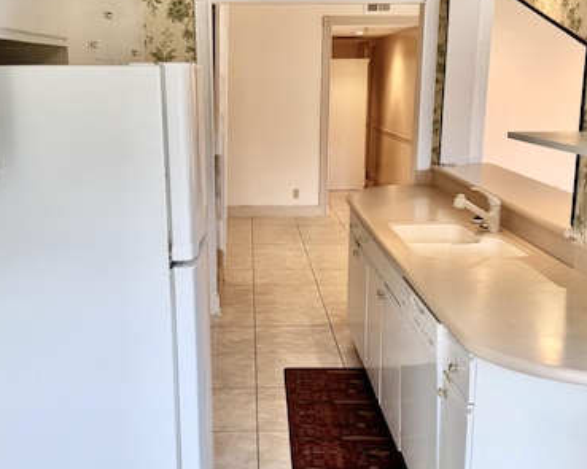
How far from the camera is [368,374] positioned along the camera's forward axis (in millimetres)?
3731

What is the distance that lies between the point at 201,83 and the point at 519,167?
352cm

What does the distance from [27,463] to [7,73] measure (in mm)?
1093

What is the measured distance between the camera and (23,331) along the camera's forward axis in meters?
2.07

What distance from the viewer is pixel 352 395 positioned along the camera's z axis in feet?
12.1

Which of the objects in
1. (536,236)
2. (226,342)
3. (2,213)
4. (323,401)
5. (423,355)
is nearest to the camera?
(2,213)

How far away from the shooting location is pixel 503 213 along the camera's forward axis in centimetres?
338

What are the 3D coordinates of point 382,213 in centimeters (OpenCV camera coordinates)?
(42, -10, 363)

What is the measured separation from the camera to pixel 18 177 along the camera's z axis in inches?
77.8

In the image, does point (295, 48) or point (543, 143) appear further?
point (295, 48)

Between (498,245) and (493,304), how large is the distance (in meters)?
0.89

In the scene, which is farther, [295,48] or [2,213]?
[295,48]

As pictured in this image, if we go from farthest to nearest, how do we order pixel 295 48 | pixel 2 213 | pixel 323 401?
pixel 295 48, pixel 323 401, pixel 2 213

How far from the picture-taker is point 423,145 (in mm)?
4527

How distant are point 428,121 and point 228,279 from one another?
208 centimetres

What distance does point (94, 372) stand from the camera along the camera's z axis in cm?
211

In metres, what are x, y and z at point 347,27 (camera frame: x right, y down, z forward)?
(0.65, -2.48, 9.20)

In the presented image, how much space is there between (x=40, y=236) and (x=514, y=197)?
7.16ft

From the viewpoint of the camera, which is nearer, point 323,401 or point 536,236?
point 536,236

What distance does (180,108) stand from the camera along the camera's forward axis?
1980 mm

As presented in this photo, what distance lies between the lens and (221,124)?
19.0ft

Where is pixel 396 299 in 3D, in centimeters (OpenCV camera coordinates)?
(40, 25, 292)

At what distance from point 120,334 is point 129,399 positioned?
0.20m
